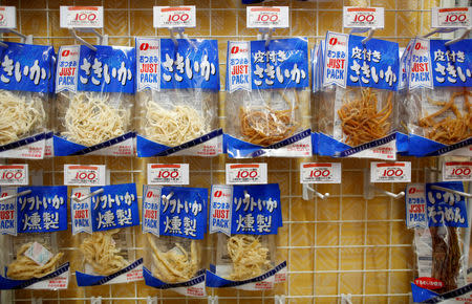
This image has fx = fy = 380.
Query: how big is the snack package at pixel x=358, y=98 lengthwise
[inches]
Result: 7.2 in
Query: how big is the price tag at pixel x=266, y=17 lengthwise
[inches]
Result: 2.4 in
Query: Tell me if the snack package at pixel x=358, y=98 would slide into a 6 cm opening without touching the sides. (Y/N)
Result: N
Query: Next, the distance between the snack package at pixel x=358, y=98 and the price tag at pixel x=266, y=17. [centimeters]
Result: 18.4 cm
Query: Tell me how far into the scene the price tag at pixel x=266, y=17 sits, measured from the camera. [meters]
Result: 0.554 m
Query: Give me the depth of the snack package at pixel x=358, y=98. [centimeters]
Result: 57.6 cm
